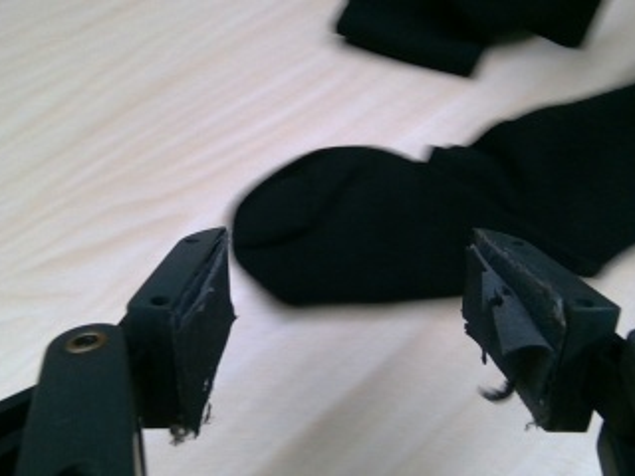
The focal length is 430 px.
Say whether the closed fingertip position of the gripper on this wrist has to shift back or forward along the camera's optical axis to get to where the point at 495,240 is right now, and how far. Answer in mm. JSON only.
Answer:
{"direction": "back", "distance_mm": 19}

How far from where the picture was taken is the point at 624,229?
0.593ft

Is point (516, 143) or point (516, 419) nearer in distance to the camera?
point (516, 419)

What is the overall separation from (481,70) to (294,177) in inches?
4.92

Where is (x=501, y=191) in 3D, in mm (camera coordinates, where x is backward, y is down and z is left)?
(-192, -21, -81)

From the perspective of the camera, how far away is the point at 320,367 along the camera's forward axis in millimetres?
158

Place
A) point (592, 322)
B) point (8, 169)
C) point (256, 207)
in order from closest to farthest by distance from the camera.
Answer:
point (592, 322), point (256, 207), point (8, 169)

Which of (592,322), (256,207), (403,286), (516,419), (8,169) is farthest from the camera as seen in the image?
(8,169)

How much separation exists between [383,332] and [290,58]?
171 mm

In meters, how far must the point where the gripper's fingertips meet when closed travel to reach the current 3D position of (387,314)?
0.061

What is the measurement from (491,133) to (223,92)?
5.62 inches

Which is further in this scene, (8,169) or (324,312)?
(8,169)

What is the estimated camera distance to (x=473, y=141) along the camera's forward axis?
211 mm

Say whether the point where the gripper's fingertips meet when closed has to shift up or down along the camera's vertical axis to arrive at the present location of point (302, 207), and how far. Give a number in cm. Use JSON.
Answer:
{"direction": "up", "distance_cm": 2.1}

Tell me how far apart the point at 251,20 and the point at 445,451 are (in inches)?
10.25

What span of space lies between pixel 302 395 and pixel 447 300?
6.6cm

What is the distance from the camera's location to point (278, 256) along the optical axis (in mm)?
181

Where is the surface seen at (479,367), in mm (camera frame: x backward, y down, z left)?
(-155, 47, -58)

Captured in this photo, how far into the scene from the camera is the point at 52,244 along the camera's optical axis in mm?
190

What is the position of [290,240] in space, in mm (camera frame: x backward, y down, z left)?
(-184, 1, 11)

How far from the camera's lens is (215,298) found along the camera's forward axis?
8.9cm

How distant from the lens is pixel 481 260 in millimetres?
96

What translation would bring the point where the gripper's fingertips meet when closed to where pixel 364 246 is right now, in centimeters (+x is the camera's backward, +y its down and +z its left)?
(-6.7, -0.4, -1.1)

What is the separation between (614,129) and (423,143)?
3.49 inches

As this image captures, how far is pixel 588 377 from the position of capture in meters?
0.071

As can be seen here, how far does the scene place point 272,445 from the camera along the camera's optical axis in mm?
145
